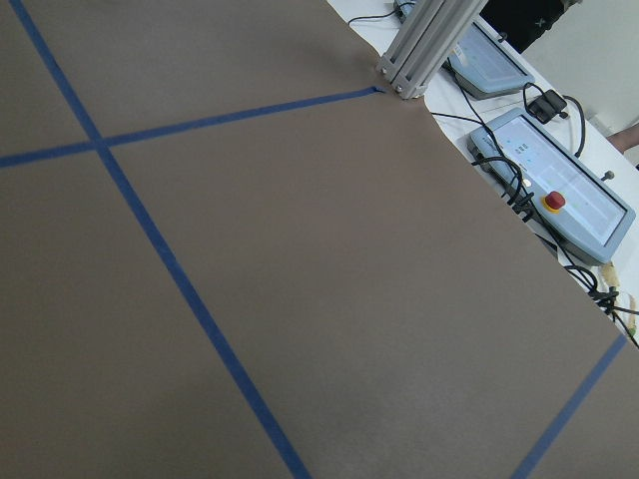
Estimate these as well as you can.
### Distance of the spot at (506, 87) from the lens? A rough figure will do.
That's 94 cm.

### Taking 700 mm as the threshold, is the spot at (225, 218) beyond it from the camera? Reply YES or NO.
NO.

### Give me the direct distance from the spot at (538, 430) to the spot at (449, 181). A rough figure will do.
About 28 cm, straight-line.

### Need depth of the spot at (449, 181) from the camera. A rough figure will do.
The depth is 54 cm.

